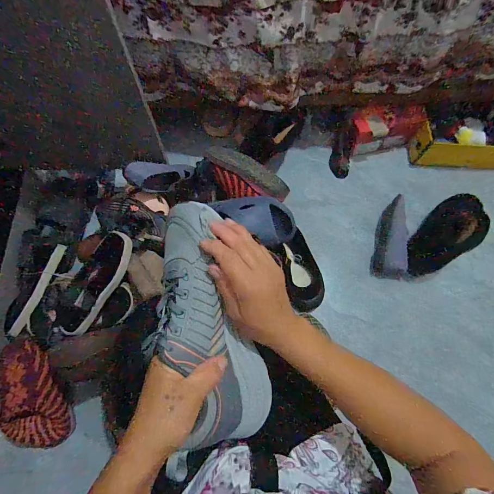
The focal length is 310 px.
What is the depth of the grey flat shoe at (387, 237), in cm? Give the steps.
Edges: (398, 194), (393, 279)
Actual size across the line of sight ≈ 22.4 cm
Apparent size = √((398 - 393)² + (279 - 194)²) = 85 px
Distance from the camera = focal length × actual size / apparent size = 310 × 22.4 / 85 = 81.7 cm
